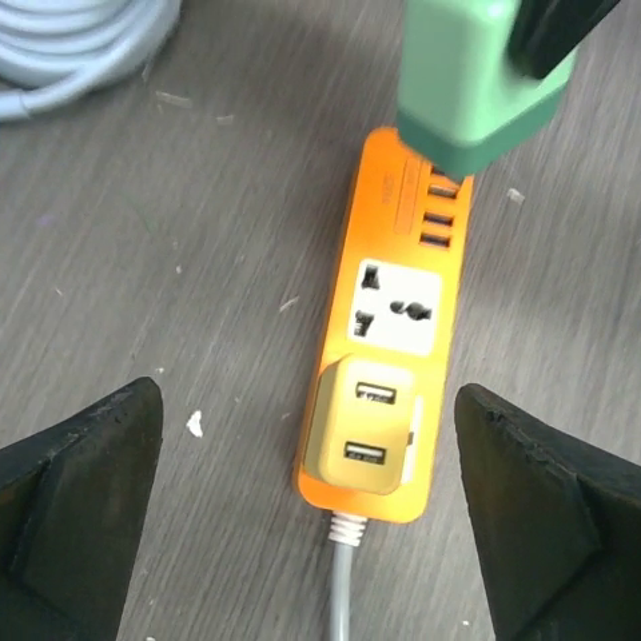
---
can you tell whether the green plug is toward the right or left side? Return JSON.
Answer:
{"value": "right"}
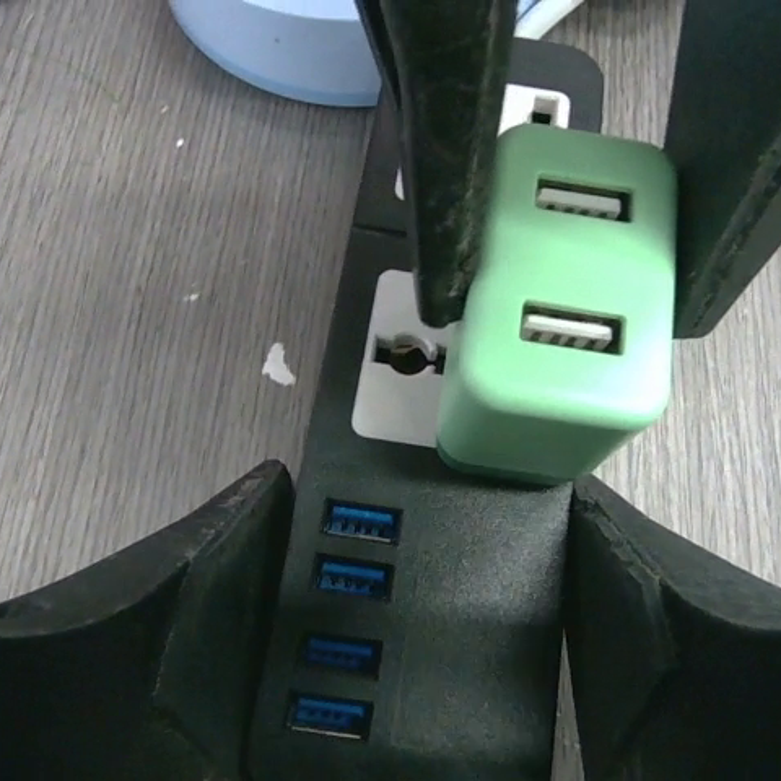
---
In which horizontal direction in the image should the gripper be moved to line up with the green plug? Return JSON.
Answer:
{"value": "right"}
